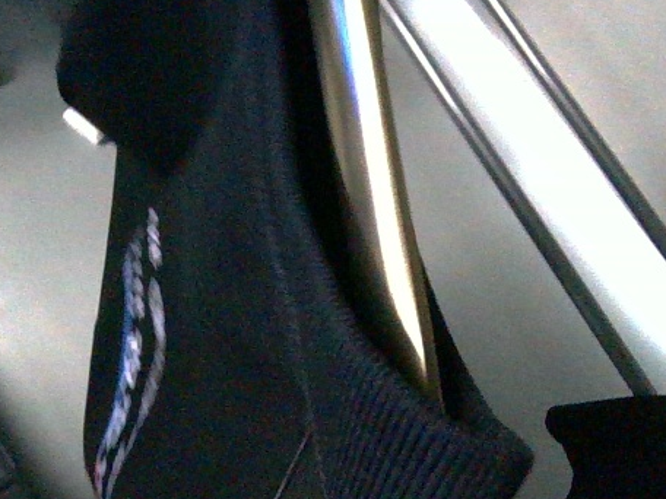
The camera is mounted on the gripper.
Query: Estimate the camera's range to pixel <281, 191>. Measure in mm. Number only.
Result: 88
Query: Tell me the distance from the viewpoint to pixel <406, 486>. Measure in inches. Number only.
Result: 2.7
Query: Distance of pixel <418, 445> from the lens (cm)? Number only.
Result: 6.5
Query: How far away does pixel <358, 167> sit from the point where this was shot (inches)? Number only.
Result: 3.3
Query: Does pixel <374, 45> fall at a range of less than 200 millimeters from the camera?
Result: Yes.
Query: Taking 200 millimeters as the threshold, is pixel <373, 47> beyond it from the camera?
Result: No.
